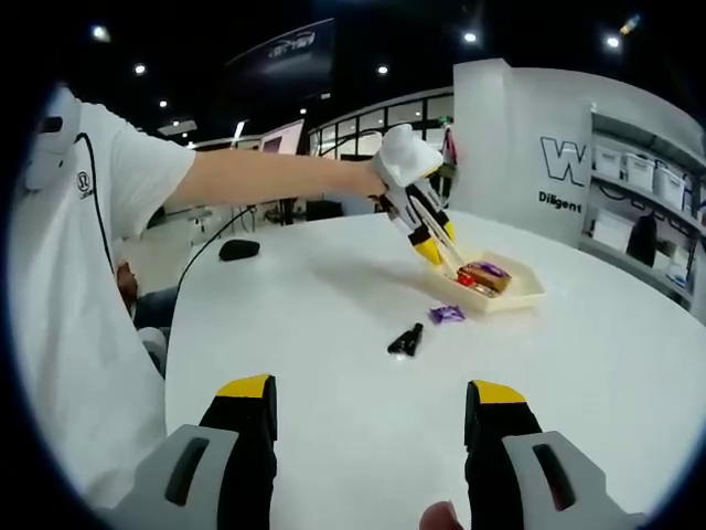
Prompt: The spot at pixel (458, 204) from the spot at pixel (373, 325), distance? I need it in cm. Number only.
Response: 266.9

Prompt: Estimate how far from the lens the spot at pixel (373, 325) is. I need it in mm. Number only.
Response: 262

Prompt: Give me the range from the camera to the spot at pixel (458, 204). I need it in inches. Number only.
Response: 99.7

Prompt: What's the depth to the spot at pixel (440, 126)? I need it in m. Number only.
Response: 3.143

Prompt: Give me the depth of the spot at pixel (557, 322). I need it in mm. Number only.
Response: 249

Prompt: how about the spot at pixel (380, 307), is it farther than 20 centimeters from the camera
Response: yep

